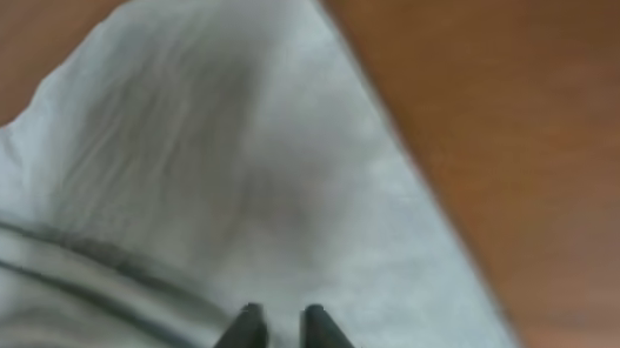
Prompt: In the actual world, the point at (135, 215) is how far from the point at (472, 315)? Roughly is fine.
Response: 190 mm.

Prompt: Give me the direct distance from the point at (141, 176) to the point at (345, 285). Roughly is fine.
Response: 141 mm.

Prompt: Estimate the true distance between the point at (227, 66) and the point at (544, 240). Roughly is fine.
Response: 172 mm.

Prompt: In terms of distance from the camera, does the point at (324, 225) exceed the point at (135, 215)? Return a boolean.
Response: False

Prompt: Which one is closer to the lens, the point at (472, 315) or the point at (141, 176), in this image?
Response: The point at (472, 315).

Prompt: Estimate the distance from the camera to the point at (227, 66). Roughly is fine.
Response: 213 mm.

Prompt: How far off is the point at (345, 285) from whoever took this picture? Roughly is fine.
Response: 176 mm.

